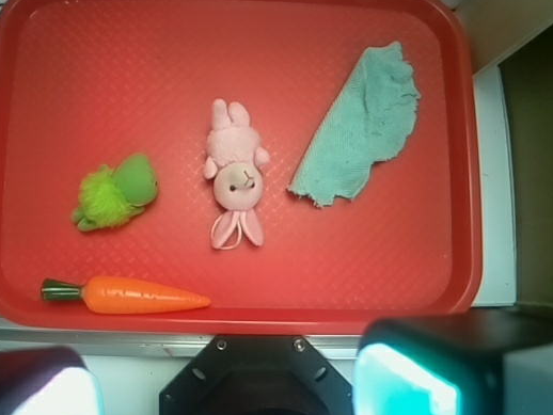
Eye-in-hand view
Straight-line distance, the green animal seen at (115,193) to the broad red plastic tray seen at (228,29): 17.6cm.
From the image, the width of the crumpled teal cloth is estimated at 6.8cm.
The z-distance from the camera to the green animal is 25.3cm.
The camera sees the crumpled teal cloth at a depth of 28.0cm.
